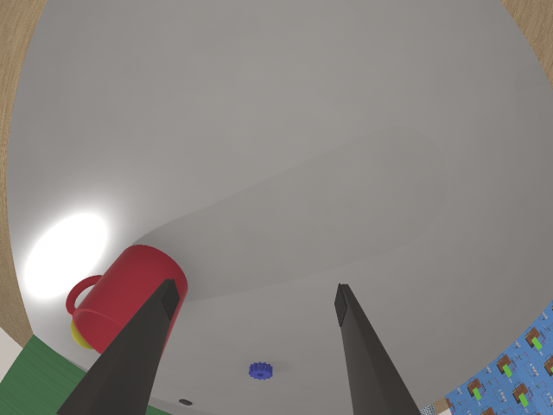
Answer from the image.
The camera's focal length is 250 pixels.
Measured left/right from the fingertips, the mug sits 4.3 in left.
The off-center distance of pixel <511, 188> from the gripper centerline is 10.8 in right.
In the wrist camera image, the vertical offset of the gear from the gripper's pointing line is 9.3 in down.
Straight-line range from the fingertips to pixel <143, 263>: 5.4 in.
